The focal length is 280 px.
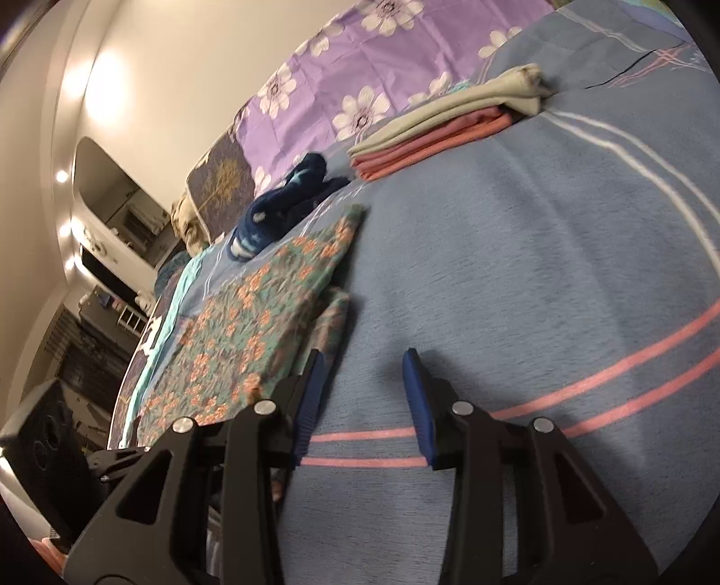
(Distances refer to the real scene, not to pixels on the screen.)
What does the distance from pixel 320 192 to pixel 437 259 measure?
1.244ft

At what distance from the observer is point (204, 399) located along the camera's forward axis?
231 millimetres

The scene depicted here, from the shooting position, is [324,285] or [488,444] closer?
[488,444]

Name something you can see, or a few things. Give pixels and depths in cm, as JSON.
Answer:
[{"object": "blue striped bedspread", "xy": [540, 279], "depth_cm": 9.8}]

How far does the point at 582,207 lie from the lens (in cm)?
9.4

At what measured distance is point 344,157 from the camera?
1.909 ft

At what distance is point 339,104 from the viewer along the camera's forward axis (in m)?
0.856

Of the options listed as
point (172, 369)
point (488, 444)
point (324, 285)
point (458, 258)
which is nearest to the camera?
point (488, 444)

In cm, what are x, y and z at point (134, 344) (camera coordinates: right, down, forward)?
(-416.9, 108.8, 379.1)

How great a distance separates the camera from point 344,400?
0.140m

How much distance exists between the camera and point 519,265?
0.360ft

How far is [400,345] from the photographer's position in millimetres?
137

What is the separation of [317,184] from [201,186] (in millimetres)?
1229

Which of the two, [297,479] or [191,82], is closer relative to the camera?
[297,479]

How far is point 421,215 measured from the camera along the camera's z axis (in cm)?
19.1

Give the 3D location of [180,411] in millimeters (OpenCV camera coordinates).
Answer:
(-210, 147, 249)

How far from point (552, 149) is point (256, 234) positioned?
43.9 centimetres

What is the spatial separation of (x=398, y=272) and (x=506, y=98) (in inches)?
7.38
